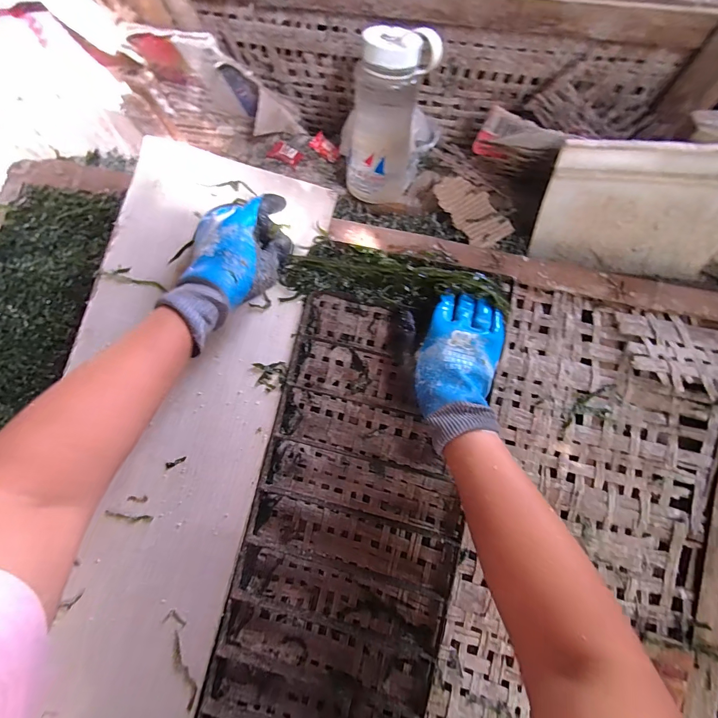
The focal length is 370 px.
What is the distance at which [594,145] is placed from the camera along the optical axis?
38.4 cm

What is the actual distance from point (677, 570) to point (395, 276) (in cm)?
44.1

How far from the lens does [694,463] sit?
41.1 cm

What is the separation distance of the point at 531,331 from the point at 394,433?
0.200m

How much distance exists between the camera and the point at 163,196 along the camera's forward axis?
0.442 meters

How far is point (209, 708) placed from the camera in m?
0.400

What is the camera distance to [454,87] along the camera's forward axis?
0.519m

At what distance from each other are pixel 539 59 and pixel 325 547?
2.157 ft

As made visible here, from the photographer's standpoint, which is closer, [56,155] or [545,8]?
[545,8]

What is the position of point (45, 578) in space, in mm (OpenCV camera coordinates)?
(-191, 134, 225)

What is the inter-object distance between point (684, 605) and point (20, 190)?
0.968 m

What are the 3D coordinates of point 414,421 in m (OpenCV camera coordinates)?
(0.065, 0.074, 0.436)

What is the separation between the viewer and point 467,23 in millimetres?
441

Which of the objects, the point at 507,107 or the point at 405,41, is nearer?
the point at 405,41

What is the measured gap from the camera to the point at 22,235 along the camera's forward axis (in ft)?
1.577

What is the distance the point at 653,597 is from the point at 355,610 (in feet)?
1.057

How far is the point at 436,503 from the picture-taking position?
16.55 inches

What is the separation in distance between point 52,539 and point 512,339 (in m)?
0.444

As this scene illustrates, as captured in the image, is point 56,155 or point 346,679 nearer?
point 346,679

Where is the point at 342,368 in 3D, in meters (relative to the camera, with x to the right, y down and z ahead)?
(-0.020, 0.012, 0.455)

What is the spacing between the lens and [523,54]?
46.3cm

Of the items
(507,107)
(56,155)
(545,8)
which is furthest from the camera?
(56,155)

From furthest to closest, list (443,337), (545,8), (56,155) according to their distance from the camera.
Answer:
(56,155) → (545,8) → (443,337)
